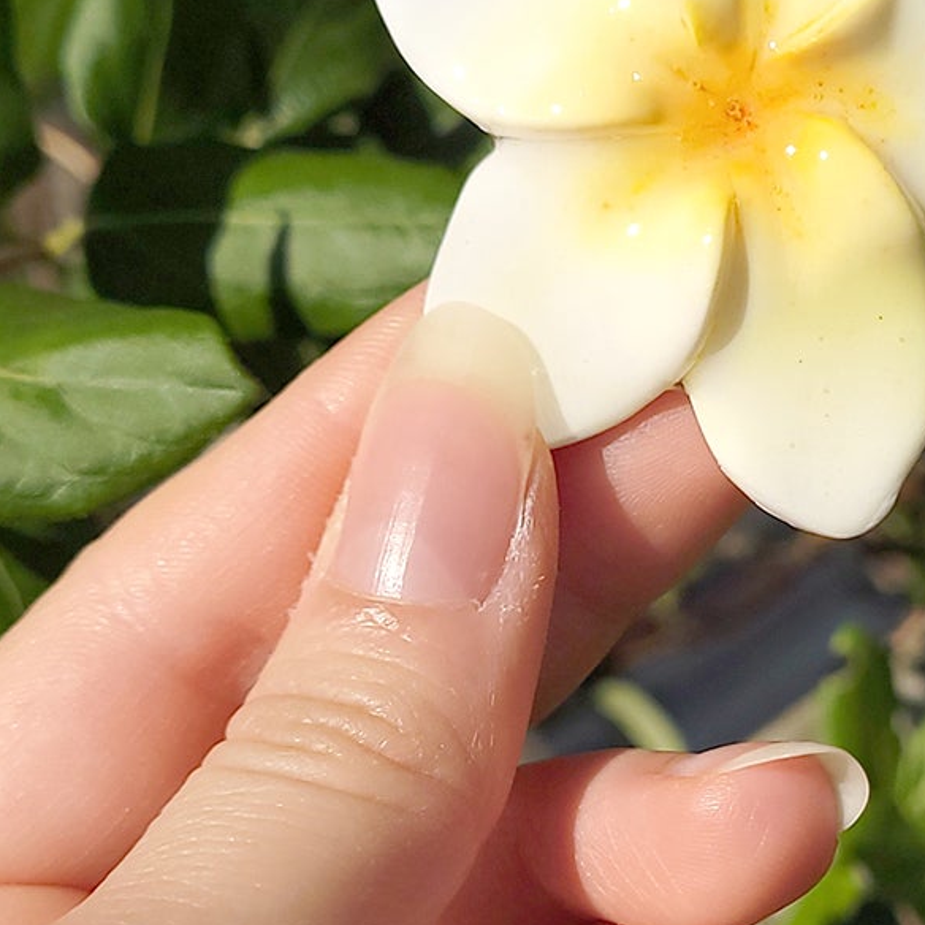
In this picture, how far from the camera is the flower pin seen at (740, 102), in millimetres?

~214 mm.

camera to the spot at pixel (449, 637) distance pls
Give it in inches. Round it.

~8 in.

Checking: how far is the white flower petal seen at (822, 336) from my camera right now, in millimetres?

~209 mm.

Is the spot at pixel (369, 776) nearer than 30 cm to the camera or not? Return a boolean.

True

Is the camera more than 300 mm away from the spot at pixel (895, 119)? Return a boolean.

False

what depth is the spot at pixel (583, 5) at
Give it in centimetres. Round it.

~21 cm.

